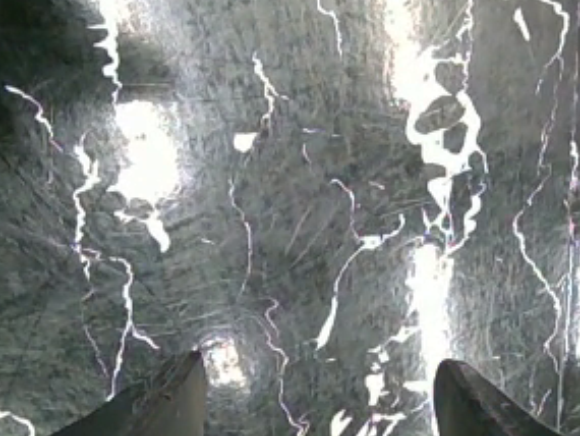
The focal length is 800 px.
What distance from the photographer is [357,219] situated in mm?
239

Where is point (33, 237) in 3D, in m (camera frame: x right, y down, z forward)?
(-0.063, 0.005, 0.197)

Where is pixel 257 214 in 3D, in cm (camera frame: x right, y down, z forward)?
(-0.9, -0.1, 22.2)

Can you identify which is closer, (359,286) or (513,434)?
(513,434)

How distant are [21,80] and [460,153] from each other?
5.13 inches

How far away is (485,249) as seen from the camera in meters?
0.270

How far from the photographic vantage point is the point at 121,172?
200 millimetres

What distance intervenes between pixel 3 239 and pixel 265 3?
0.279 ft

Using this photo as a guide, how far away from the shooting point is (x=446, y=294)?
27.1cm

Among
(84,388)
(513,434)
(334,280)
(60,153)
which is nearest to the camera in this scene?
(513,434)

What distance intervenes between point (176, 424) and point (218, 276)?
0.105 metres

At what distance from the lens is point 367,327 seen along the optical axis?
261 mm

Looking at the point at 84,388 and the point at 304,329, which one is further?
the point at 304,329

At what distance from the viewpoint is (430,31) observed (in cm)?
22.1

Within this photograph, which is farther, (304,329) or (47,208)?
(304,329)

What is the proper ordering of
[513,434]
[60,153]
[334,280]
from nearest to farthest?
[513,434] → [60,153] → [334,280]

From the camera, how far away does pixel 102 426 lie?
0.102 meters

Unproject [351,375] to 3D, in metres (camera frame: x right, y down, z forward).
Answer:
(0.021, 0.054, 0.268)

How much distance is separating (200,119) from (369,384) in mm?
120

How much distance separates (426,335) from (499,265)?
36mm

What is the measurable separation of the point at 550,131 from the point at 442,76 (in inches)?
2.05

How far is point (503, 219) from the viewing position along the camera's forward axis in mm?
267

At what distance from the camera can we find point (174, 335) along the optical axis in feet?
0.749
